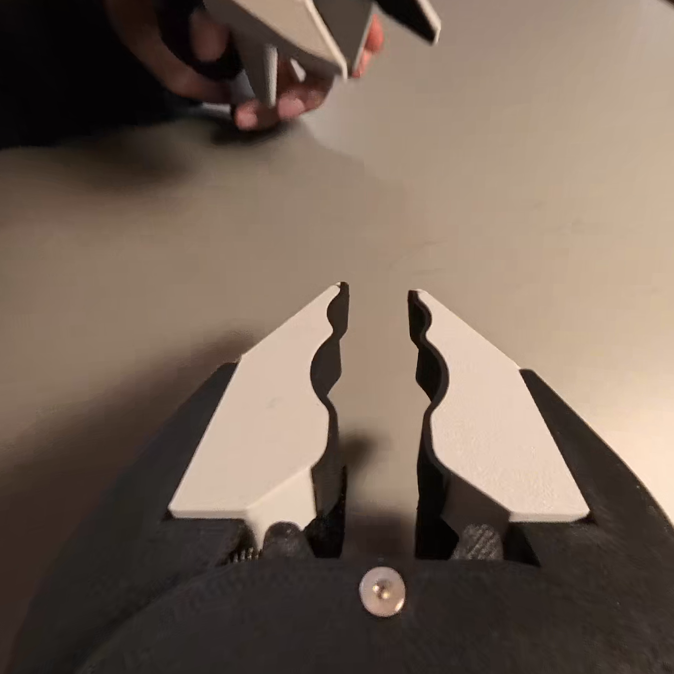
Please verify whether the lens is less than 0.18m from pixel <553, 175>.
No.
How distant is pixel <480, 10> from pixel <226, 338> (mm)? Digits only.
345
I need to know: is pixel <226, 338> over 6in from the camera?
Yes.
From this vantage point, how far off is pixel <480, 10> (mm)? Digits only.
307
